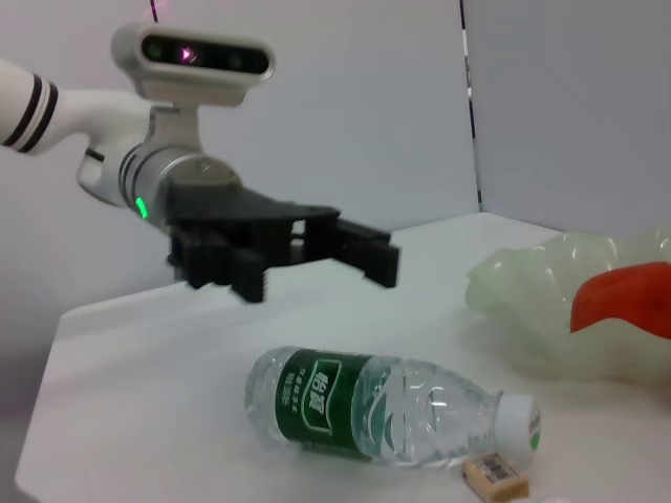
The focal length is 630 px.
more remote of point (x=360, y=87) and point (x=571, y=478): point (x=360, y=87)
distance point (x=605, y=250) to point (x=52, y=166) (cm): 63.3
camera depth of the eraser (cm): 33.6
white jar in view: no
